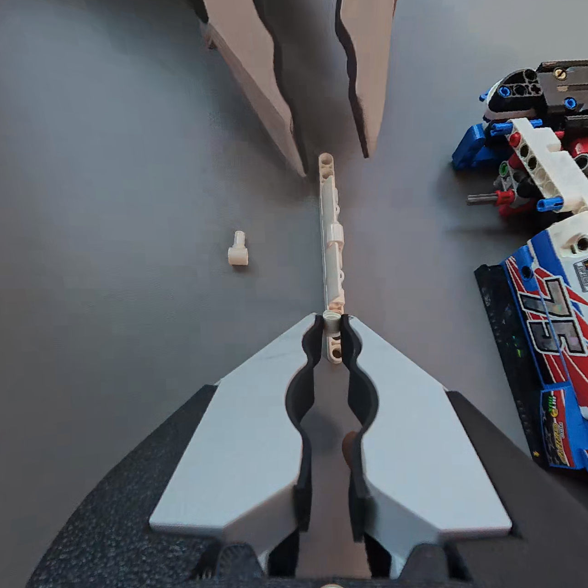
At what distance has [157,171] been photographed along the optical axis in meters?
0.196

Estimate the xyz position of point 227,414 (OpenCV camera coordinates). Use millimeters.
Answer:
(-15, 29, 85)

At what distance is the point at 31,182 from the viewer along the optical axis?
19.1cm

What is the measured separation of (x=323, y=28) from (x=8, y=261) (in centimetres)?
20.1

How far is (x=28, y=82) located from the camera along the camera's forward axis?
0.211m

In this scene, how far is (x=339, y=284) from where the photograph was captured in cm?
15.8

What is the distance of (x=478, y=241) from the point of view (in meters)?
0.187

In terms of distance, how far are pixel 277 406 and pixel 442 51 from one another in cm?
23.8

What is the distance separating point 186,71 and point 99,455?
19.1cm

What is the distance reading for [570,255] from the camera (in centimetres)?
14.0

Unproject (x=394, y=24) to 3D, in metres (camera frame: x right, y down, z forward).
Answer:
(0.061, -0.152, 0.237)

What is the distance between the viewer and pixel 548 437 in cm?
14.0

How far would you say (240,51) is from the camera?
16.4 centimetres

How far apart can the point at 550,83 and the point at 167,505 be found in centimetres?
22.7

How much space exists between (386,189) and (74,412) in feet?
0.573

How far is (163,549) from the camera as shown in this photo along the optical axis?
57 mm

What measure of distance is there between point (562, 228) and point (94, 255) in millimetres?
198

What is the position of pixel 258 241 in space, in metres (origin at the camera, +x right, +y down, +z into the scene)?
(-0.015, -0.023, 0.184)
